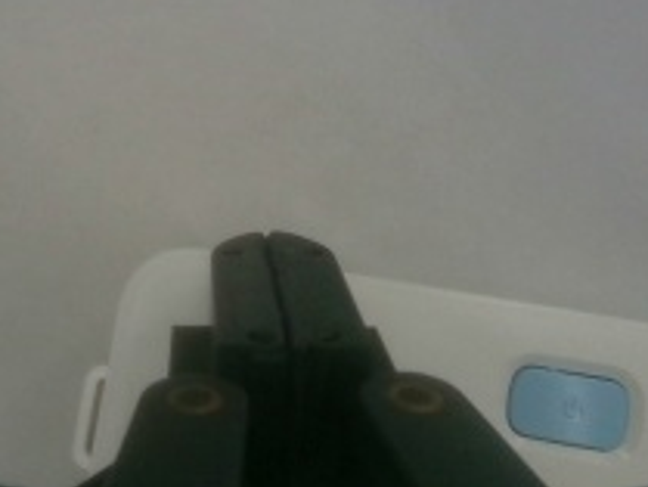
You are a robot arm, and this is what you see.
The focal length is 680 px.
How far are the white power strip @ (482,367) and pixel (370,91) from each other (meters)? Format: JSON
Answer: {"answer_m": 0.064}
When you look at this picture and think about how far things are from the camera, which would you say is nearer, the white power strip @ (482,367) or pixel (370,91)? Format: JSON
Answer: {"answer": "white power strip @ (482,367)"}
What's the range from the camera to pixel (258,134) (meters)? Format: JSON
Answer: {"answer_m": 0.144}
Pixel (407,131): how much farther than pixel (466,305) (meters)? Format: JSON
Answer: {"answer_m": 0.032}
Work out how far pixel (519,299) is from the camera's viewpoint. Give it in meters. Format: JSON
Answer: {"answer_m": 0.145}
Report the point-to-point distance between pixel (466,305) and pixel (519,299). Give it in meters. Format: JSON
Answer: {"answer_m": 0.034}
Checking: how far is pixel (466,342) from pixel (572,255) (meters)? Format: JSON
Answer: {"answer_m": 0.045}
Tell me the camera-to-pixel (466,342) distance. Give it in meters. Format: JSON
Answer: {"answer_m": 0.114}
